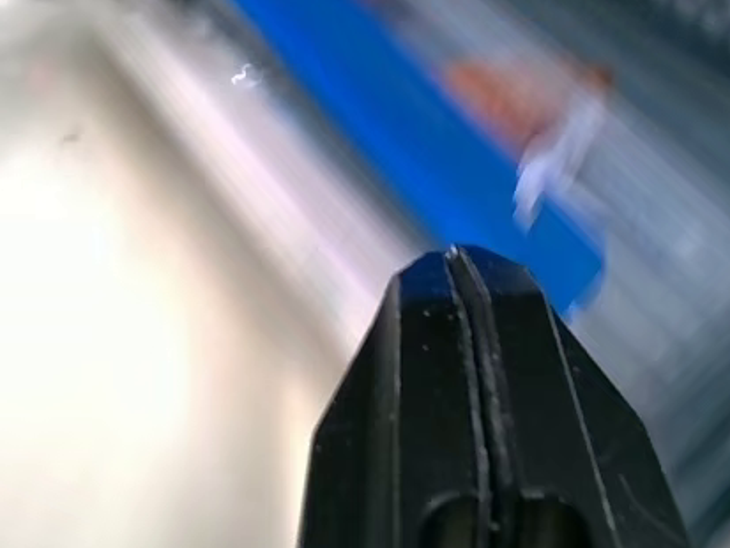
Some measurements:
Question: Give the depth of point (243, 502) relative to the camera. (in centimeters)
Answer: 16.4 centimetres

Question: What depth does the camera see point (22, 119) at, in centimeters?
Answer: 23.8 centimetres

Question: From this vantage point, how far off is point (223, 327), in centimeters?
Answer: 19.5 centimetres

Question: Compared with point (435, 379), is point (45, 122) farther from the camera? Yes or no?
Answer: Yes

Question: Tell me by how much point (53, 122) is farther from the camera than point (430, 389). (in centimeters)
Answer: 17.5 centimetres

